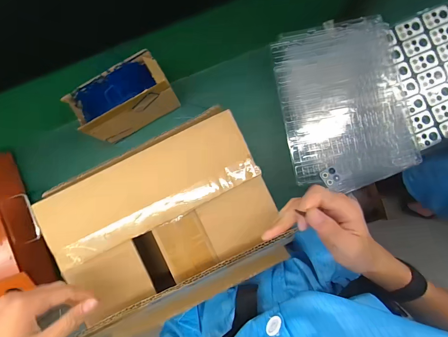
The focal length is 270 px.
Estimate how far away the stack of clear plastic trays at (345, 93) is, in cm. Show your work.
Edge pixels: (324, 22), (363, 186)
True size ≈ 38.0 cm
Apparent size = √((363 − 324)² + (186 − 22)²) = 169 px
Distance = focal length × true size ÷ apparent size = 270 × 38.0 ÷ 169 = 60.7 cm
